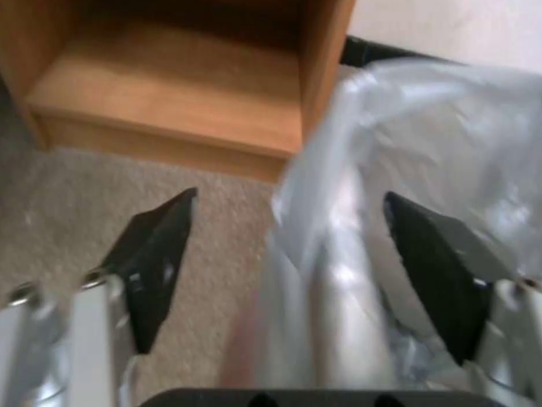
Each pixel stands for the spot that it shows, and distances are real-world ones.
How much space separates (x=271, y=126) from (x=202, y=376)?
0.260 m

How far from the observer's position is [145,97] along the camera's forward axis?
15.74 inches

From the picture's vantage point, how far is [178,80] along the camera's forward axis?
42.7 centimetres

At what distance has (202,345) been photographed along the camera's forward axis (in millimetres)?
327

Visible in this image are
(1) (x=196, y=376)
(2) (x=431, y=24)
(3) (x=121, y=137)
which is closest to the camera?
(1) (x=196, y=376)

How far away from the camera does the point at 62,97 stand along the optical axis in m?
0.378

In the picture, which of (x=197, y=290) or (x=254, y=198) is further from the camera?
(x=254, y=198)

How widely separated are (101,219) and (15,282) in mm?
102

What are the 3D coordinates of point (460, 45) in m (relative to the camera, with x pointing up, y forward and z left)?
(0.256, 0.608, -0.409)

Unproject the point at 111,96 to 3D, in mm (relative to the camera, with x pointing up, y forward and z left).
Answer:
(112, 391, 223)

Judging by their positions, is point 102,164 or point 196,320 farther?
point 102,164

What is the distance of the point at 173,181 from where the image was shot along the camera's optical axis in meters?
0.421

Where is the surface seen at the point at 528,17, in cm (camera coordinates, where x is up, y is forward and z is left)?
(28.2, 56.9, -51.8)

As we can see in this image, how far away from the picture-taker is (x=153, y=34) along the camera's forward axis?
0.470 metres

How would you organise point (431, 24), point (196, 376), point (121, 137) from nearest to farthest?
point (196, 376), point (121, 137), point (431, 24)

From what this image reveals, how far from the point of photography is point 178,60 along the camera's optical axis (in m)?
0.449

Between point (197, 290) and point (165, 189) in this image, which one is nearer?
point (197, 290)

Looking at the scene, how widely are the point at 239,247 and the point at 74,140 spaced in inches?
10.68

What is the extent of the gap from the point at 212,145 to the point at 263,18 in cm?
26.8

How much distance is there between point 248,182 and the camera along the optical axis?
0.436 metres

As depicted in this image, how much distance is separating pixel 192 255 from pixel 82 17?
357 mm

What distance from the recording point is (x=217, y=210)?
1.341ft

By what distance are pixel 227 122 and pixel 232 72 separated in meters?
0.090
